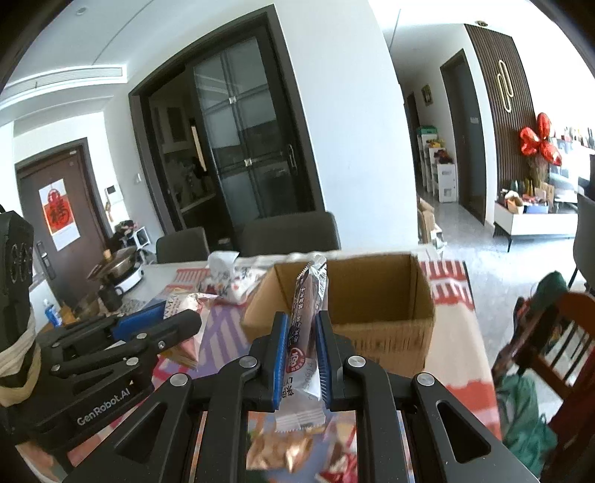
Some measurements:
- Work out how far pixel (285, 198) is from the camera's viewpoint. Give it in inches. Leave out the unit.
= 64
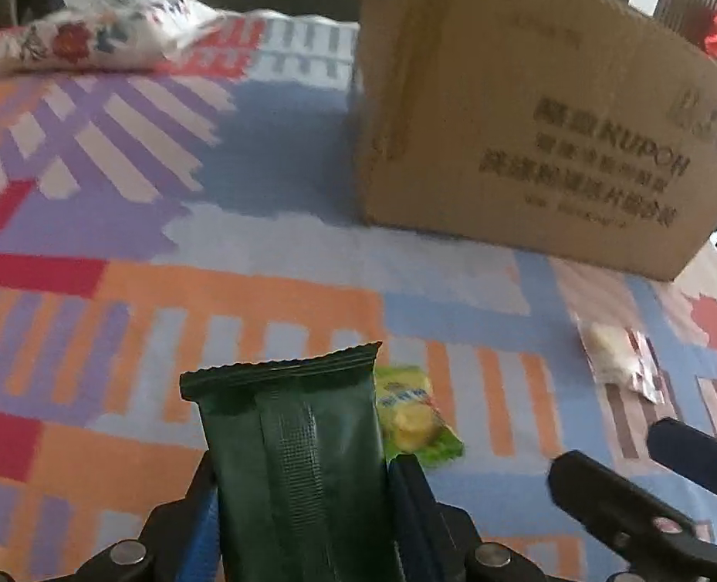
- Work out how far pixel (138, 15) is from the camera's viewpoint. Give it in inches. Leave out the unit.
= 13
